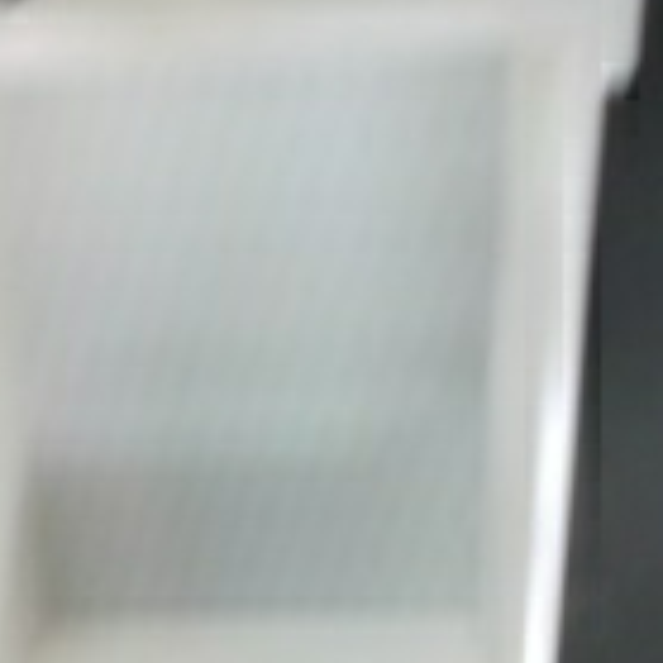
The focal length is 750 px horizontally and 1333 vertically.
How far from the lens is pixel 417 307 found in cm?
15.3

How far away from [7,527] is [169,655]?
0.121 feet

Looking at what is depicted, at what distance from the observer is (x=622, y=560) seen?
167 mm

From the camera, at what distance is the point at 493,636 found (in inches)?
6.21

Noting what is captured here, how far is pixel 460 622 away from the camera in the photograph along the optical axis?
0.164 meters

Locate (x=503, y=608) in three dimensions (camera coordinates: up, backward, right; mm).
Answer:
(-31, -151, 34)

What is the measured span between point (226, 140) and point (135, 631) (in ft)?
0.217

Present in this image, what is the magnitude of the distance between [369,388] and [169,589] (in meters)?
0.052

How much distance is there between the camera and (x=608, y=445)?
6.37 inches

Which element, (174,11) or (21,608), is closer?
(174,11)

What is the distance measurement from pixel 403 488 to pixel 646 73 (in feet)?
0.215

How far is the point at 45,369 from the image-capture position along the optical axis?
0.156 m

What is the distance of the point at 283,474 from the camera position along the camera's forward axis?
0.161 metres

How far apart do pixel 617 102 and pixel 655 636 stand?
0.070 m

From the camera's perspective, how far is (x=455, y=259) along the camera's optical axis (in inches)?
5.96

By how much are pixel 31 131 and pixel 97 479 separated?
4.3 centimetres

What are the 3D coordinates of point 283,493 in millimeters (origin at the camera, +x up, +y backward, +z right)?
(-20, -162, -10)

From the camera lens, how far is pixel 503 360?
0.501ft

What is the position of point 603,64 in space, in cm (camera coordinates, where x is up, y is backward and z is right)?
(2.0, -10.5, 3.7)

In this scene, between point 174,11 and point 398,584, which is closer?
point 174,11

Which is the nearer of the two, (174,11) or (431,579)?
(174,11)
